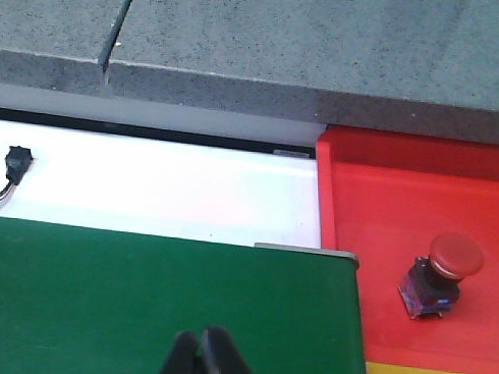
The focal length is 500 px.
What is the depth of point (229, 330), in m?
0.335
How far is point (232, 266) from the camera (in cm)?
36.4
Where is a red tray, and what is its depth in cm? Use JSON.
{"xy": [395, 191], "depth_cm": 51.2}
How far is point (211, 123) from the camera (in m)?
0.526
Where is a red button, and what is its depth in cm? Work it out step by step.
Pixel: (456, 255)
Edges: (456, 233), (456, 278)
Apparent span = 278 - 233 = 45 px
True span: about 3.6 cm
Distance = focal length * true span / apparent span = 500 * 3.6 / 45 = 40.0 cm
